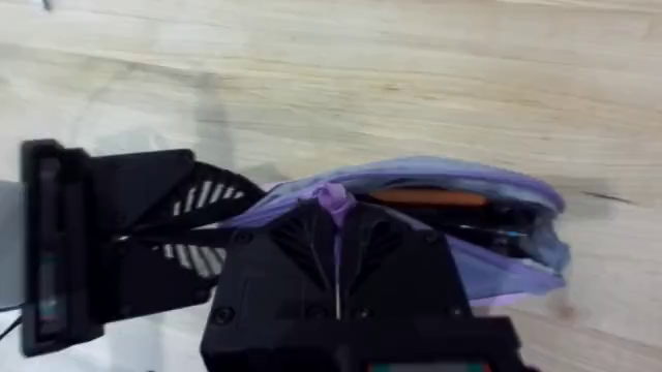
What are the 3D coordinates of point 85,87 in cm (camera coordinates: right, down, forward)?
(-25.5, -9.6, 38.5)

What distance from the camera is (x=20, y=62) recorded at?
41.0cm

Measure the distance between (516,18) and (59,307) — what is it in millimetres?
349

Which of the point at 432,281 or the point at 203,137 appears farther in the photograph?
the point at 203,137

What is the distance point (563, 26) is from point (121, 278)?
342mm

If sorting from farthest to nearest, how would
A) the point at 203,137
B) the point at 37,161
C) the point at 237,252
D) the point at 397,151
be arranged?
the point at 203,137
the point at 397,151
the point at 37,161
the point at 237,252

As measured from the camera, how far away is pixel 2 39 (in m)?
0.420

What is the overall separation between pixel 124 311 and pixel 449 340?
16.4 cm

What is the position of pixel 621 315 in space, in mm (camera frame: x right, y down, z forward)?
(193, 92, 255)

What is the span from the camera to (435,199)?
21.4 cm

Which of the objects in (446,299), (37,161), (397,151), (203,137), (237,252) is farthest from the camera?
(203,137)

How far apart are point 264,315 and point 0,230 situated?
139 mm

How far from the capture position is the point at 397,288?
0.125 m

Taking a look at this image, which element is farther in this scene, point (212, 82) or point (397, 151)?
point (212, 82)

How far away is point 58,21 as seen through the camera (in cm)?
40.5

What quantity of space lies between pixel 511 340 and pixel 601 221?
21.8 cm

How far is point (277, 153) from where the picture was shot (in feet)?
1.075

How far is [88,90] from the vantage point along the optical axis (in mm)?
384

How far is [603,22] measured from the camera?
11.09 inches

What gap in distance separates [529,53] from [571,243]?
0.146 metres

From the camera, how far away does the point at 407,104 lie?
1.009 ft

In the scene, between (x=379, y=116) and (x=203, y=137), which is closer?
(x=379, y=116)

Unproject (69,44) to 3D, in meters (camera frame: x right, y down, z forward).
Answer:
(-0.280, -0.143, 0.397)
